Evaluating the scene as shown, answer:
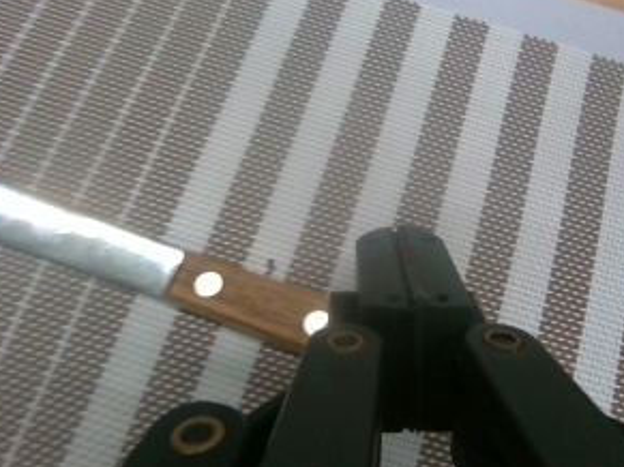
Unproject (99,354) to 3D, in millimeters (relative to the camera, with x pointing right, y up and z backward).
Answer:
(-51, -30, -118)

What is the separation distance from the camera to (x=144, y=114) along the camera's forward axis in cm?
13.6

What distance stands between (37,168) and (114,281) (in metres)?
0.039

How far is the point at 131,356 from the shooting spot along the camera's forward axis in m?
0.117

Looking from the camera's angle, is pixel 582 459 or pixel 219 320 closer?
pixel 582 459

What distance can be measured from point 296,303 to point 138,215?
50mm

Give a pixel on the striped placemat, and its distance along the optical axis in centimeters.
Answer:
(543,144), 13.3 centimeters

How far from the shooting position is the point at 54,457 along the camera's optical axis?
4.38 inches

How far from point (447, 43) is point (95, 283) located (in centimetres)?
12.2

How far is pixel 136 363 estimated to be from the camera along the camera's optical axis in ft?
0.383

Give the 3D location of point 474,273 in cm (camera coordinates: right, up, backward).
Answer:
(4.4, -1.1, -12.2)

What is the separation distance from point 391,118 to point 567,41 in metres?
0.066

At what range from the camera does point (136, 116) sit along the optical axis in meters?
0.136

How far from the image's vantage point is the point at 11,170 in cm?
13.2

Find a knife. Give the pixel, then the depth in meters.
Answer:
(114, 264), 0.124 meters

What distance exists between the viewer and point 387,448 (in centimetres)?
11.1

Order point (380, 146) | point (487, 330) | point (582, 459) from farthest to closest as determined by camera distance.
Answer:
point (380, 146)
point (487, 330)
point (582, 459)

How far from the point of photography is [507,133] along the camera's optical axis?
0.438ft

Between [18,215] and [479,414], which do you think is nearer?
[479,414]
